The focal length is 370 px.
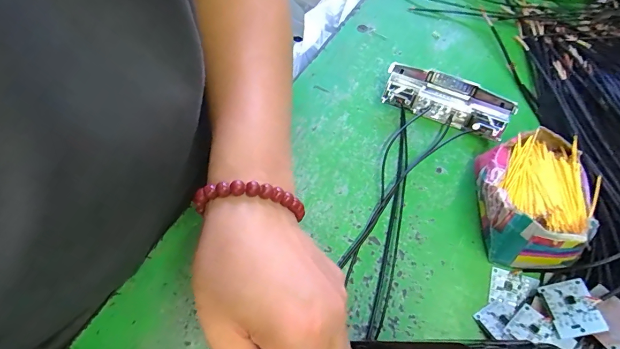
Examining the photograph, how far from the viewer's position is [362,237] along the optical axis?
265 mm

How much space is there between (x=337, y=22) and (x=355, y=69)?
0.07 m

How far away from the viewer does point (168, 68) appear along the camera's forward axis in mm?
174

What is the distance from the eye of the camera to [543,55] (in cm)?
32.4

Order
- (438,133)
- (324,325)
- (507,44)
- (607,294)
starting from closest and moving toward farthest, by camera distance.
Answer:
(324,325) → (607,294) → (438,133) → (507,44)

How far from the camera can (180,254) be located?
0.26m

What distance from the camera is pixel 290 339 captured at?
16.1cm

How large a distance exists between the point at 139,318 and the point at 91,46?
175 millimetres

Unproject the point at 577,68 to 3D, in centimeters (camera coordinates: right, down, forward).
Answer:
(21.8, -8.7, 30.5)

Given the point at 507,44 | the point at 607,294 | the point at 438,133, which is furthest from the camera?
the point at 507,44

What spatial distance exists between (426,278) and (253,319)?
0.14 metres

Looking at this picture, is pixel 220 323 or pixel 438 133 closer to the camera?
pixel 220 323

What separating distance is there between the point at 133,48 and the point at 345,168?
0.17m

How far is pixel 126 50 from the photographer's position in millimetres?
156

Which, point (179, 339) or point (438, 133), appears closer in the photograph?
point (179, 339)

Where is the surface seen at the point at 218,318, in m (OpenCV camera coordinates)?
(-0.042, 0.067, 0.174)

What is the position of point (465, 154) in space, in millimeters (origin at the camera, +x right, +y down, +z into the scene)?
(121, -15, 293)

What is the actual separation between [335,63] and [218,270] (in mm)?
216

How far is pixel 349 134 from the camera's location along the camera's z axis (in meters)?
0.30

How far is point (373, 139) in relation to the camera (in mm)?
296

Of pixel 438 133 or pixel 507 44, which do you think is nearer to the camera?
pixel 438 133

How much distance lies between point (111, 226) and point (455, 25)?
1.073 ft

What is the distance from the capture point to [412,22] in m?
0.35
